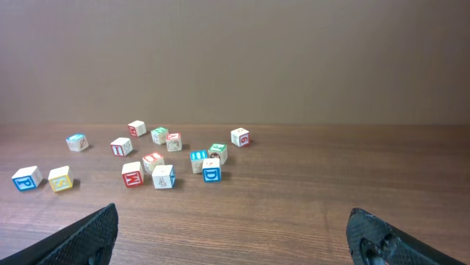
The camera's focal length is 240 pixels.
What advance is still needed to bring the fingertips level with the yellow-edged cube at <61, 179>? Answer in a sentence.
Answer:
Counting only the direction the gripper points, the yellow-edged cube at <61, 179> is ahead of the jaw tips by 272 mm.
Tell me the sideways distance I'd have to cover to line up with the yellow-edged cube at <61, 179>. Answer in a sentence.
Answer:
To line the gripper up with the yellow-edged cube at <61, 179>, it needs to move 307 mm to the left.
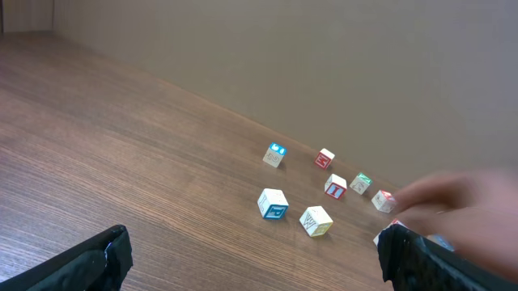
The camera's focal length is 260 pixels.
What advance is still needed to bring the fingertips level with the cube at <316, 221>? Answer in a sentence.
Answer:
Counting only the direction the gripper points, the cube at <316, 221> is ahead of the jaw tips by 211 mm.
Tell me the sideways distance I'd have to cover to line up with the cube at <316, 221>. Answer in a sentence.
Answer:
To line the gripper up with the cube at <316, 221>, it needs to move 78 mm to the right.
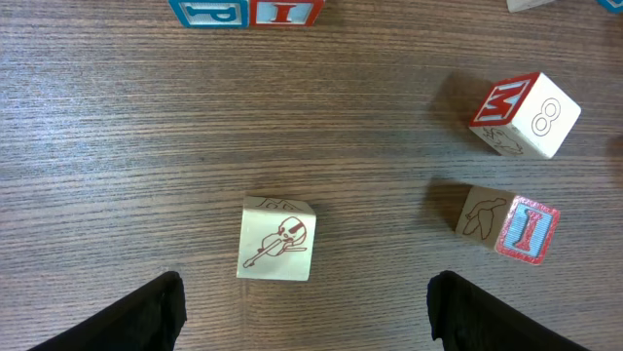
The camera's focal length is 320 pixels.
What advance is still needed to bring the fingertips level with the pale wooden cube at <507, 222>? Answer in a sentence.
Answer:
Counting only the direction the gripper points, the pale wooden cube at <507, 222> is ahead of the jaw tips by 52 mm.
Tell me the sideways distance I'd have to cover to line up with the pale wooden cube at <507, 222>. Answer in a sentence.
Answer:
To line the gripper up with the pale wooden cube at <507, 222>, it needs to move 92 mm to the right.
